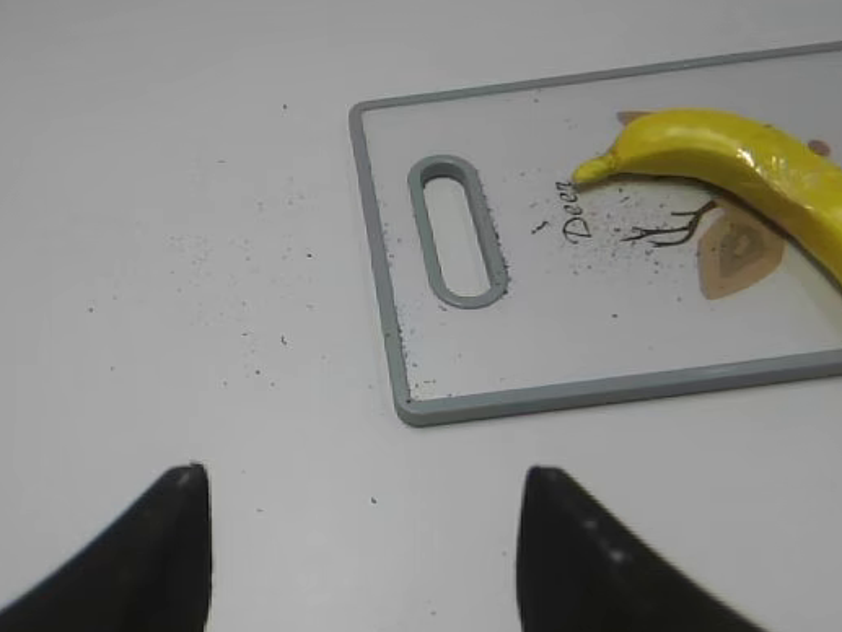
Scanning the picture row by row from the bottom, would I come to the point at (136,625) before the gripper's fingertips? yes
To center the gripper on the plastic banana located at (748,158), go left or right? right
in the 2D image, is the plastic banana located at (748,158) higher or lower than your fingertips higher
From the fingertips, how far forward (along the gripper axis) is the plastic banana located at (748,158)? around 31.3 centimetres
